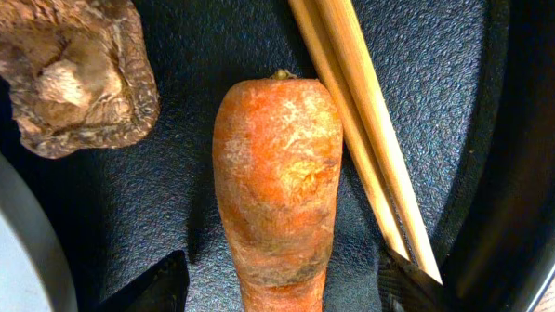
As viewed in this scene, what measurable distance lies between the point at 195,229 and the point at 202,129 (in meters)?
0.034

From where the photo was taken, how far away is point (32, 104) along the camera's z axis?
0.065m

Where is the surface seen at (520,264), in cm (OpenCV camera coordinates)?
(6.9, 3.1, 8.2)

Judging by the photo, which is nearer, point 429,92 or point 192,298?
point 429,92

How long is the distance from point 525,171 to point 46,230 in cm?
13.8

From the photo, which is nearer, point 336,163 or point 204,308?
point 336,163

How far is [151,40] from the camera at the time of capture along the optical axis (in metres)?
0.085

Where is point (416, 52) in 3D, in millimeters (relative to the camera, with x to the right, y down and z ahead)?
(39, -29, 83)

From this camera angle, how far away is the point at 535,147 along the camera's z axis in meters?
0.079

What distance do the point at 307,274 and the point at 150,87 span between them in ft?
0.190

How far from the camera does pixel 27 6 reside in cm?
6.5

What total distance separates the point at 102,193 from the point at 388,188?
0.090 metres

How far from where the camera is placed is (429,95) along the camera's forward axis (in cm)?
8.6

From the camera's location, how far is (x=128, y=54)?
0.230 ft

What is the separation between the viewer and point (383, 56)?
0.084 meters

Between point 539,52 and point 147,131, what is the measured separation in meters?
0.101

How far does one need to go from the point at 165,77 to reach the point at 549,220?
0.369 feet

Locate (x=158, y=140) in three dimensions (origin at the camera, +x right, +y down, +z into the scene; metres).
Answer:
(-0.036, -0.005, 0.093)

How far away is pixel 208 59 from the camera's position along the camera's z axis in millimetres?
86

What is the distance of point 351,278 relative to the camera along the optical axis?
103 mm

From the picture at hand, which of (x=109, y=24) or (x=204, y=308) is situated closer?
(x=109, y=24)
